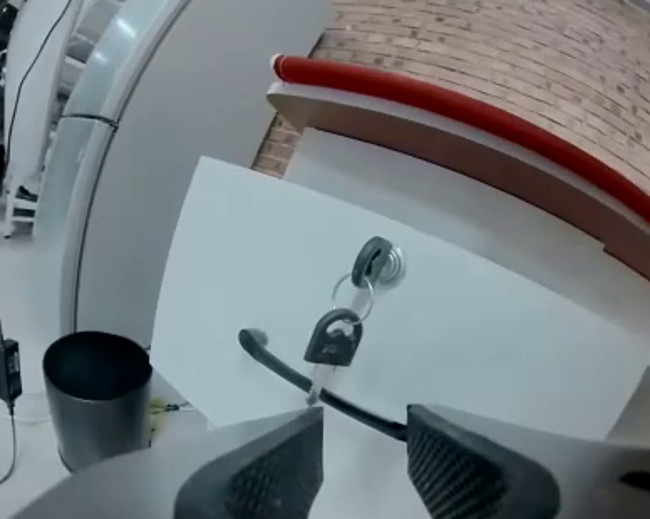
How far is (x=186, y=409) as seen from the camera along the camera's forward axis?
65.7 centimetres

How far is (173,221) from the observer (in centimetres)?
76.3

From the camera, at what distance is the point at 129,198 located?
1.992 ft

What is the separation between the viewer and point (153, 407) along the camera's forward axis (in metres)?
0.619

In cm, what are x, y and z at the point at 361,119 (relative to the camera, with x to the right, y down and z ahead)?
(2.8, -12.0, 20.4)

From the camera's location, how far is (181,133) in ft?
2.151

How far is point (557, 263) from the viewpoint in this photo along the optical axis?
0.561 ft

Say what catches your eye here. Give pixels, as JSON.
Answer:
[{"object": "black bar handle", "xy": [307, 387]}]

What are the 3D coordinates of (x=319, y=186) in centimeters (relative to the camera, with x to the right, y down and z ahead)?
(-0.7, -7.6, 26.4)

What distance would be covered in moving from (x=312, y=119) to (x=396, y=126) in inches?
3.87

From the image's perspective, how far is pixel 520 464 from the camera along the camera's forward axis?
0.122ft

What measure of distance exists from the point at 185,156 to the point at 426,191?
738mm

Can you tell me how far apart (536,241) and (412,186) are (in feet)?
0.409

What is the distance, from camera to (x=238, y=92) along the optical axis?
29.16 inches

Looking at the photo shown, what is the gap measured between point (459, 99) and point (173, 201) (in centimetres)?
81.2

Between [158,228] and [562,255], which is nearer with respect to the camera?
[562,255]

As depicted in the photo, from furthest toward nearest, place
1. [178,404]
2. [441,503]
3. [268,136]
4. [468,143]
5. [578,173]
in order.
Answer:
[268,136] > [178,404] > [468,143] > [578,173] > [441,503]
